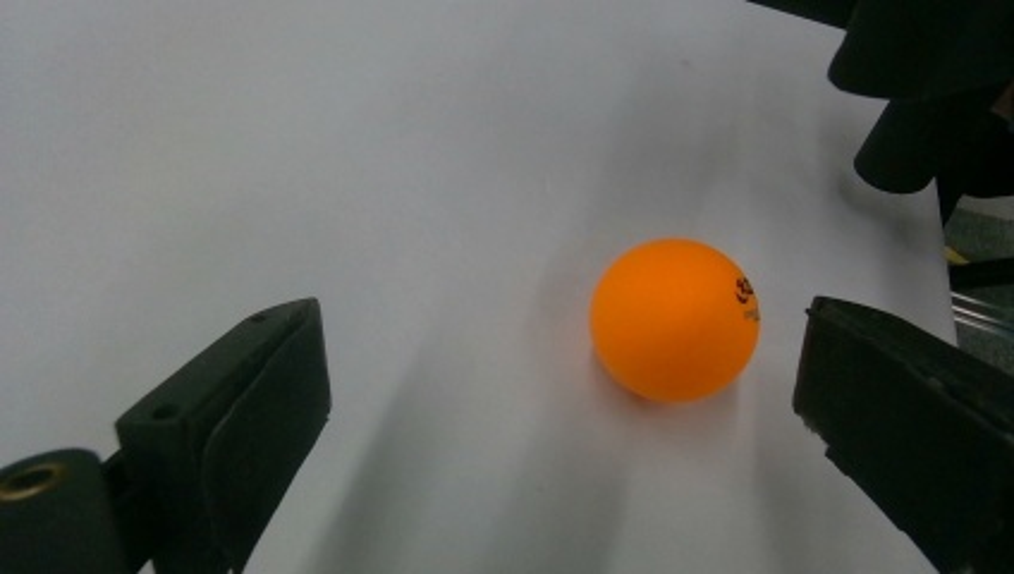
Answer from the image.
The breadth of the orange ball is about 0.038 meters.
